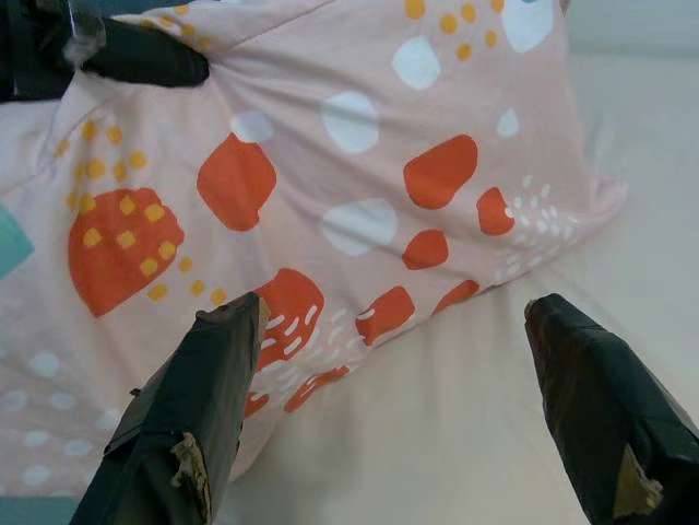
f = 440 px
how far away is the spot at pixel column 335, row 300 from the camera in this shot
Answer in a sentence.
The spot at pixel column 335, row 300 has a depth from the camera of 12.6 inches.
Tell me if the spot at pixel column 176, row 216 is beyond 5 inches from the camera. (yes/no)
Yes
From the camera's point of view, which is nearer: the spot at pixel column 569, row 467 or the spot at pixel column 575, row 179? Answer in a sentence.
Between the spot at pixel column 569, row 467 and the spot at pixel column 575, row 179, the one that comes first in depth is the spot at pixel column 569, row 467.
What's the distance from my viewpoint to the spot at pixel column 178, row 49? Answer in a sentence.
Measured from the camera, the spot at pixel column 178, row 49 is 9.4 inches away.
Along the viewing direction, how far away is the spot at pixel column 566, row 406? Answer in a sentence.
The spot at pixel column 566, row 406 has a depth from the camera of 3.4 inches.
